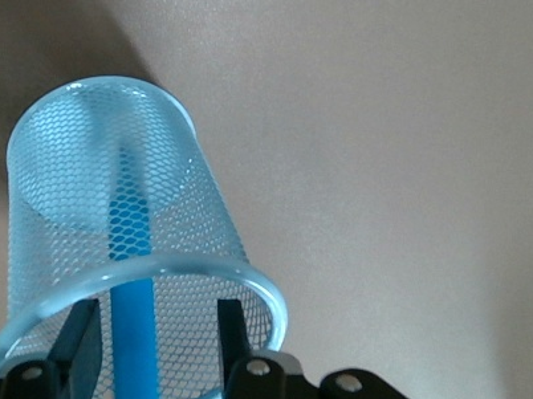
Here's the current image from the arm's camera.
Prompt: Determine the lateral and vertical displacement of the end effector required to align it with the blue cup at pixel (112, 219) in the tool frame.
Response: left by 0.010 m, up by 0.042 m

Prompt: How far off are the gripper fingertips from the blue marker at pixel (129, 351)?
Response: 0.020 m

